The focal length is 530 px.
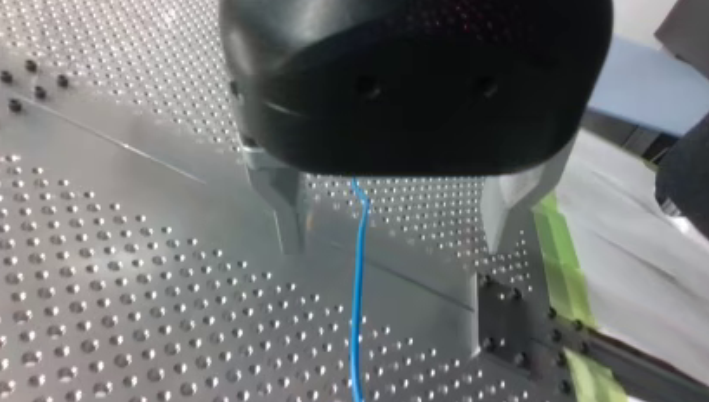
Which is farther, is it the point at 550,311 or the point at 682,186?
the point at 682,186

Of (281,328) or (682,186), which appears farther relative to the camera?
(682,186)

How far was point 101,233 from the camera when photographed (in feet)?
1.190

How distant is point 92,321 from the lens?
308mm

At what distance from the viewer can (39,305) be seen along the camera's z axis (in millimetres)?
302

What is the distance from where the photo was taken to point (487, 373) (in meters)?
0.408

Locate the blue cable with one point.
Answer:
(357, 293)

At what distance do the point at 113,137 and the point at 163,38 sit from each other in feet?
0.724

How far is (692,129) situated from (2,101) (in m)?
1.117

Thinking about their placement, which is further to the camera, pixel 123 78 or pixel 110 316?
pixel 123 78

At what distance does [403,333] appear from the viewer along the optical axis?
404mm

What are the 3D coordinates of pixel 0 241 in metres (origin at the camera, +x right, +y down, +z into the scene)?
(-0.217, 0.025, 0.325)

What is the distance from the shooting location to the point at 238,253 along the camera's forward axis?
0.399 metres

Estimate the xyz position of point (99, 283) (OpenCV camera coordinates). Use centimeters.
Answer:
(-16.0, 5.2, 33.1)

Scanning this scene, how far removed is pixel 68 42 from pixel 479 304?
18.54 inches

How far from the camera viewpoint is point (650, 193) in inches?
39.09

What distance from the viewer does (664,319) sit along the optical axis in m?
0.596

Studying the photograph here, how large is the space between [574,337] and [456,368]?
160mm
